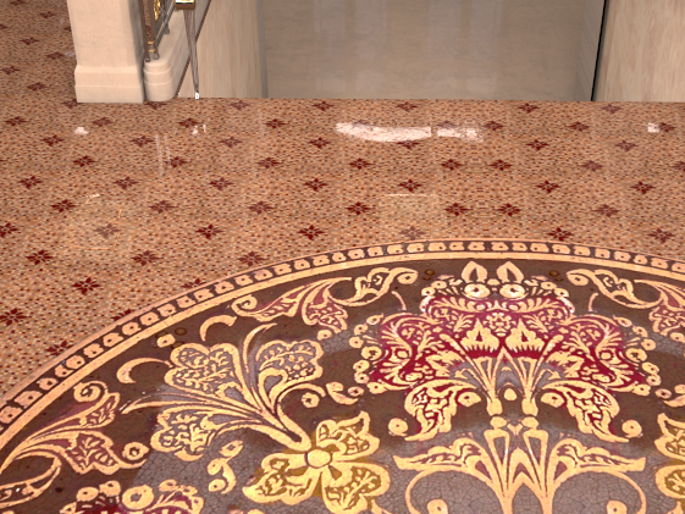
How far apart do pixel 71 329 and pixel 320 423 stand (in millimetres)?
1413

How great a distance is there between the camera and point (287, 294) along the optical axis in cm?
555

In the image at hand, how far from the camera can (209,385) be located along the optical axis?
195 inches

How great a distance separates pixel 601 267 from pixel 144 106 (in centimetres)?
337

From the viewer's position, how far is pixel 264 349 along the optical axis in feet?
16.9

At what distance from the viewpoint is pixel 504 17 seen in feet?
55.5

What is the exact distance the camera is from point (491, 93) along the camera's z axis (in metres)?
14.6

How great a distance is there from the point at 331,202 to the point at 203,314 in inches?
49.6

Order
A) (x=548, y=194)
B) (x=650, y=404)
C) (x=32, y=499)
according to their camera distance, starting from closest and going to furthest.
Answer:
(x=32, y=499)
(x=650, y=404)
(x=548, y=194)

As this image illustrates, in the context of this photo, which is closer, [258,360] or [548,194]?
[258,360]

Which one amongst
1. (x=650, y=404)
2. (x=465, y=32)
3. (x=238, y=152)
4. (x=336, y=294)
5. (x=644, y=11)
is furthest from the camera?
(x=465, y=32)

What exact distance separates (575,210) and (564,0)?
12173 millimetres

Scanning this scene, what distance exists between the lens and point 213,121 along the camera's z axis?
23.6 feet

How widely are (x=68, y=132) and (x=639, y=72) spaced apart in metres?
6.02

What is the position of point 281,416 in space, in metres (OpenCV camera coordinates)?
(-0.27, 0.71, 4.76)

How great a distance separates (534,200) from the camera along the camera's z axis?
631cm

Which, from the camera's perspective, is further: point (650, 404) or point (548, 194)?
point (548, 194)

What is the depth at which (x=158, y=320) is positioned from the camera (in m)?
5.37

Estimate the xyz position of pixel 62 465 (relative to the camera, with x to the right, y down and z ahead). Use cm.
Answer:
(-117, 88, 452)

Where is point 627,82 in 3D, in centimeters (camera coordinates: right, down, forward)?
(296, -181, 1121)

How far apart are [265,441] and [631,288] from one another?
2.16 m

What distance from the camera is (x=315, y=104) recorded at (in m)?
7.42

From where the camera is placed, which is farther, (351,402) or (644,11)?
(644,11)
